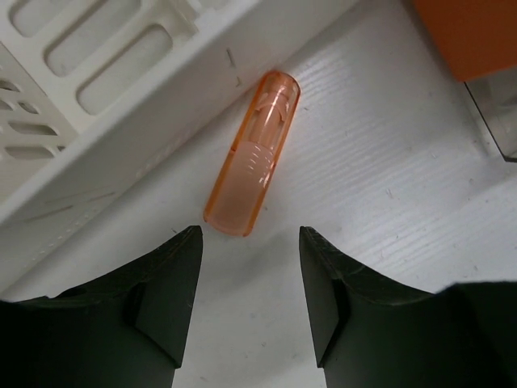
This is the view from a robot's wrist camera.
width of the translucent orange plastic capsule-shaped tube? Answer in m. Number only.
0.024
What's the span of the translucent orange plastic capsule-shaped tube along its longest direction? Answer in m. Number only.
0.083
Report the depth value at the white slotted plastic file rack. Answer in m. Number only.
0.160
